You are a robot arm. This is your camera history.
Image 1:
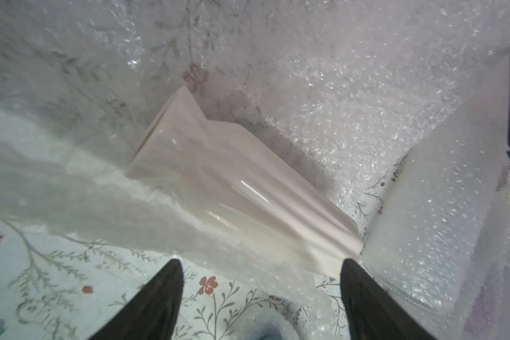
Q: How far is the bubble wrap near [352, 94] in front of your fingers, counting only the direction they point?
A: That'd be 5.3 inches.
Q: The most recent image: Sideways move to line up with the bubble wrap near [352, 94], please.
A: Roughly 3.3 inches to the right for the bubble wrap near [352, 94].
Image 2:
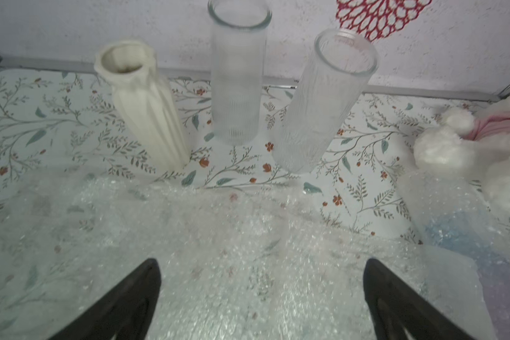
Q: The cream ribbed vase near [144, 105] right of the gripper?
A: no
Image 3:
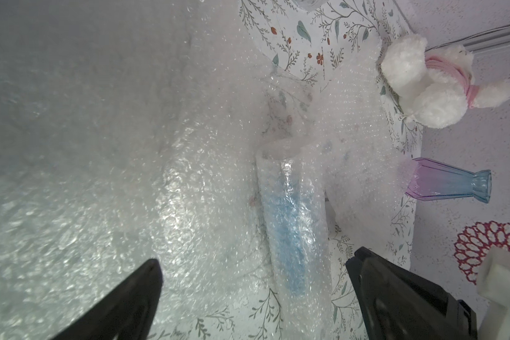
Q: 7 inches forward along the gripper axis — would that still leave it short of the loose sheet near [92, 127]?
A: no
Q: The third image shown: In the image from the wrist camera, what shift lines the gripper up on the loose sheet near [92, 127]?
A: Correction is 4.8 inches to the left and 1.3 inches up.
